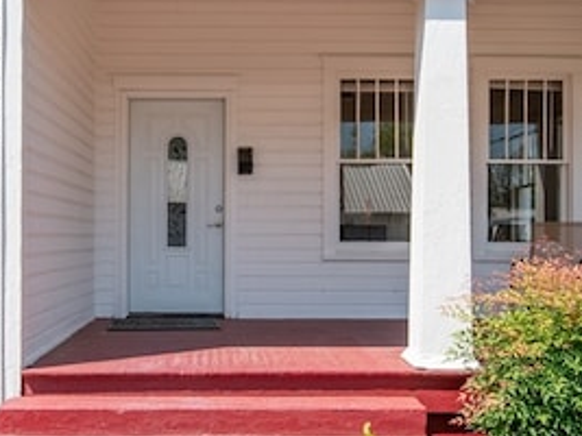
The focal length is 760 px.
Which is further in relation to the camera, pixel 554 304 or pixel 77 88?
pixel 77 88

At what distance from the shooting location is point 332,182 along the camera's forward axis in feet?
21.8

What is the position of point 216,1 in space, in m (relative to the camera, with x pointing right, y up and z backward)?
(-0.64, 1.83, -6.50)

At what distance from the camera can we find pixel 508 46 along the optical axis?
6.94 meters

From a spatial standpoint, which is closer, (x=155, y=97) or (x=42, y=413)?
(x=42, y=413)

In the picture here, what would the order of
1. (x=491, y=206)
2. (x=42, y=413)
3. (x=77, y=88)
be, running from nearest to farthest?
1. (x=42, y=413)
2. (x=77, y=88)
3. (x=491, y=206)

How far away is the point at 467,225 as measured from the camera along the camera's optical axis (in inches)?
179

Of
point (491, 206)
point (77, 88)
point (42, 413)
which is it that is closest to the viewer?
point (42, 413)

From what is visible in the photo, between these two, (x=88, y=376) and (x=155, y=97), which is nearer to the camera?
(x=88, y=376)

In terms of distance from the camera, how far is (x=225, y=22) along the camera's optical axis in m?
6.53

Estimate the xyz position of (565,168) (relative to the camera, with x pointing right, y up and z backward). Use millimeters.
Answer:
(2360, 416, -7038)

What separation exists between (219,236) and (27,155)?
96.3 inches

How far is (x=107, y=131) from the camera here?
6.36 metres

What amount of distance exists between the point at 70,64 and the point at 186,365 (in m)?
2.47

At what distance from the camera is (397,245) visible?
6.71 metres

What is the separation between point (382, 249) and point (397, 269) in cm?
21

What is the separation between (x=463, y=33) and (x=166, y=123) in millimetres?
2834

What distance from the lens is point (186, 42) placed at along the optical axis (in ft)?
21.3

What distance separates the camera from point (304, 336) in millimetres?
5512

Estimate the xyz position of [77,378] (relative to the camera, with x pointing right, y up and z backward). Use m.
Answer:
(-1.19, -0.89, -4.10)

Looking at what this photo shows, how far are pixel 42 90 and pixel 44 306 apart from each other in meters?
1.37

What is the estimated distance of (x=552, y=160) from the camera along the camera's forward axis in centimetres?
703

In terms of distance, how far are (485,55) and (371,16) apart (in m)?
1.05
